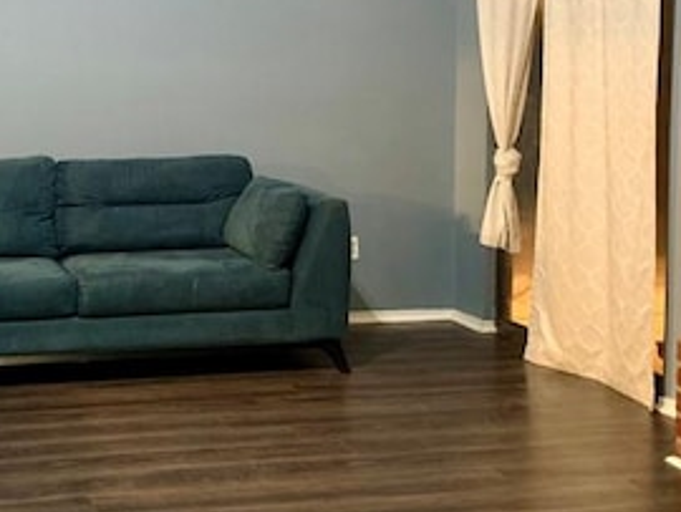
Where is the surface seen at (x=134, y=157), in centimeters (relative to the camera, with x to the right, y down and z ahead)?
(-92, -44, 493)

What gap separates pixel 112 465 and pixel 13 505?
40 centimetres

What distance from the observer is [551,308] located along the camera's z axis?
4701mm

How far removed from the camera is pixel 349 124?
17.4ft

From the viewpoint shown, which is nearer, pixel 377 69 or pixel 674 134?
pixel 674 134

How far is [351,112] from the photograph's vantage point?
5.30 meters

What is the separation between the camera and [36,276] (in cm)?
411

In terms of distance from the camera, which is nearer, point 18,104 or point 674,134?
point 674,134

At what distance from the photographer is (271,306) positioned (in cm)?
436

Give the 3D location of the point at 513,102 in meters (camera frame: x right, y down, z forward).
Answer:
(0.72, -0.66, 4.87)

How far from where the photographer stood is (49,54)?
4782mm

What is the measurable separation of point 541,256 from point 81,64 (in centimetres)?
213

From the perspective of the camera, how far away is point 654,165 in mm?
4091

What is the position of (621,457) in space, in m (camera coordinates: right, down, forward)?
(0.83, 0.60, 3.62)

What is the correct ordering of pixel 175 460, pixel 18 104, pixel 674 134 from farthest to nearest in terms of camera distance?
pixel 18 104
pixel 674 134
pixel 175 460

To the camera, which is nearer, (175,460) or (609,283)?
(175,460)

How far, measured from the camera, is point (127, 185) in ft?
15.3

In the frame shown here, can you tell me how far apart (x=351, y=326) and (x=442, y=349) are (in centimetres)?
57

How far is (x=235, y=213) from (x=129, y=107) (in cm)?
74

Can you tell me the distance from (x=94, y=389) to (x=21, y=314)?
39 centimetres

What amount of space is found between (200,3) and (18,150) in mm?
1067

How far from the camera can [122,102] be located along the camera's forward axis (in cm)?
493

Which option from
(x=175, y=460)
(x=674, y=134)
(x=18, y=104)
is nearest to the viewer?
(x=175, y=460)
